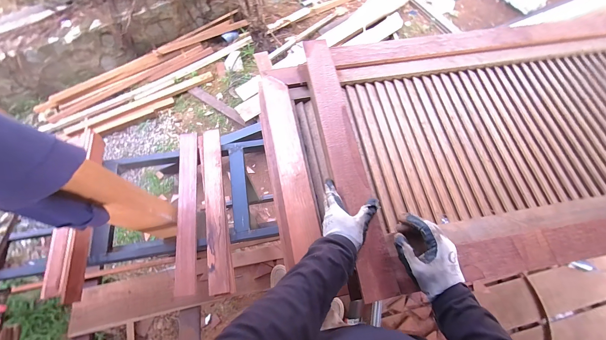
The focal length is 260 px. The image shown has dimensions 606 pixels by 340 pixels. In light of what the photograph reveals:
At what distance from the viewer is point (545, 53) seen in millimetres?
683

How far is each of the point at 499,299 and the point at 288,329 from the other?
1.327 meters

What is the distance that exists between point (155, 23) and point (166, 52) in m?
0.235

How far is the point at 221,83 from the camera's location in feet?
8.045

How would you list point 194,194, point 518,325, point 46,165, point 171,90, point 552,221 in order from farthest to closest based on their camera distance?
point 171,90 > point 518,325 > point 194,194 > point 552,221 > point 46,165

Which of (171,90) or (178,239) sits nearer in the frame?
(178,239)

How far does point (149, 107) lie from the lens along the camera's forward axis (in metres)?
2.359

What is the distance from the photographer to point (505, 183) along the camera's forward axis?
55.4 cm

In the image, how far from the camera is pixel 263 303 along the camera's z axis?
0.334 meters

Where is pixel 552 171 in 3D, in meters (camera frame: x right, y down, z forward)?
(0.546, 0.003, 0.561)

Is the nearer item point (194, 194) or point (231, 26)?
point (194, 194)

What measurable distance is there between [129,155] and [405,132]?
2.357 meters

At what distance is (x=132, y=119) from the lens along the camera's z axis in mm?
2319

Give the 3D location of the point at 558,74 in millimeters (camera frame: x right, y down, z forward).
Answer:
(675, -254, 679)

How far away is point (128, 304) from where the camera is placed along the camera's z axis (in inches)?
45.59

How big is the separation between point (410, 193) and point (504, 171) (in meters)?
0.219

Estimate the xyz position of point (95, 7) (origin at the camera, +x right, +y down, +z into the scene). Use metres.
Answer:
(-1.676, -1.318, 2.078)

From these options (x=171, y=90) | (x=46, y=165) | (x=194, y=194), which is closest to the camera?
(x=46, y=165)

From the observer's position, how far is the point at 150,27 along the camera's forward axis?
2.278m

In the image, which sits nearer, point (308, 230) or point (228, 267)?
point (308, 230)

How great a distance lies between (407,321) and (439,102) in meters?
0.971

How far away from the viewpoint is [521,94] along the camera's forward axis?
651mm

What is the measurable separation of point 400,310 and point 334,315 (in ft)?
2.316
